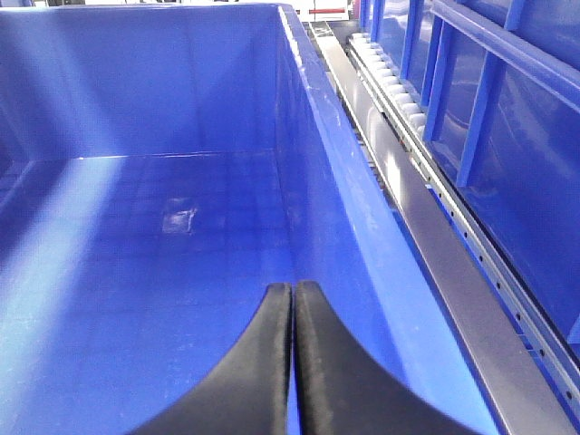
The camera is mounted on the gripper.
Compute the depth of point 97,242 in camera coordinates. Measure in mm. approx. 413 millimeters
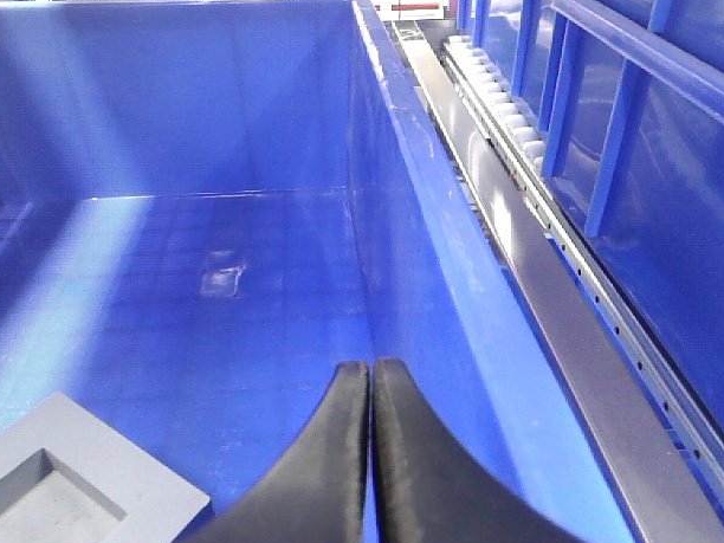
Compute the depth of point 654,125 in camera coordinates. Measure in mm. approx. 373 millimeters
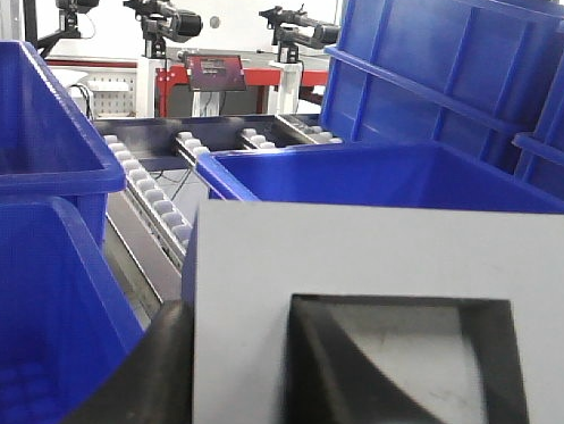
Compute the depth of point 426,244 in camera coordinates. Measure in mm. approx. 128 millimeters
